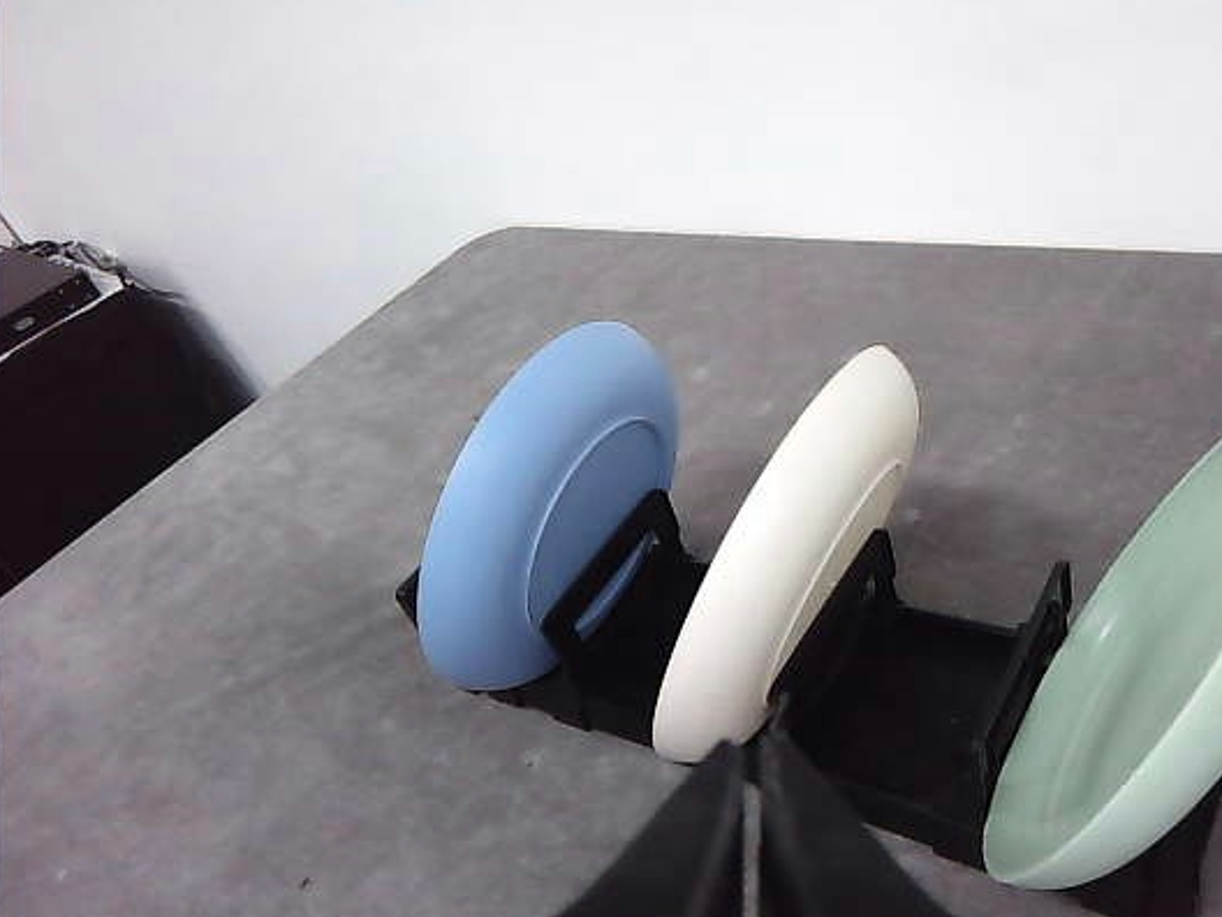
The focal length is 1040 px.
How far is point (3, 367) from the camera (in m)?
1.44
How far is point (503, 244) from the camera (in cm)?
107.1
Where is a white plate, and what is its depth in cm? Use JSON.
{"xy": [829, 485], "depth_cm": 33.6}
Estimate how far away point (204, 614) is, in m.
0.73
